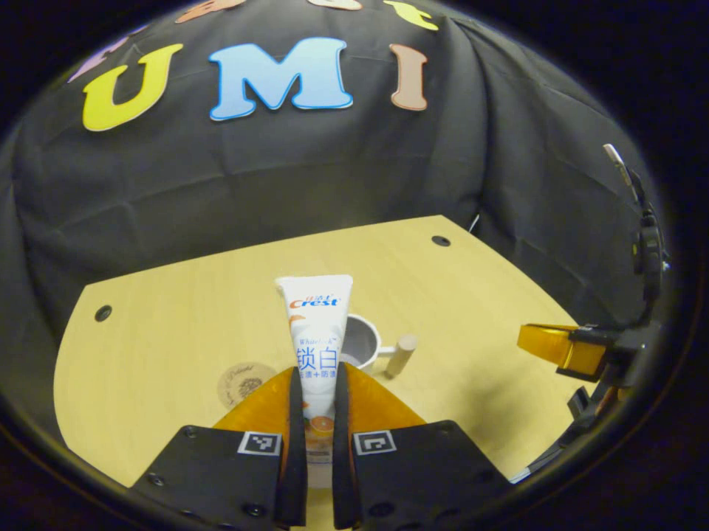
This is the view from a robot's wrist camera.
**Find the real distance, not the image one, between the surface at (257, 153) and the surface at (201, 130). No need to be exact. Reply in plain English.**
Approximately 180 millimeters.

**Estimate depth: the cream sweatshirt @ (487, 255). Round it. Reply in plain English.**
I can't see the cream sweatshirt here.

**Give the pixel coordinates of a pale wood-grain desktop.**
(177, 339)

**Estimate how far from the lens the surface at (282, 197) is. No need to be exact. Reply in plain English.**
Its depth is about 628 millimeters.

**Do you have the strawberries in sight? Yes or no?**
no

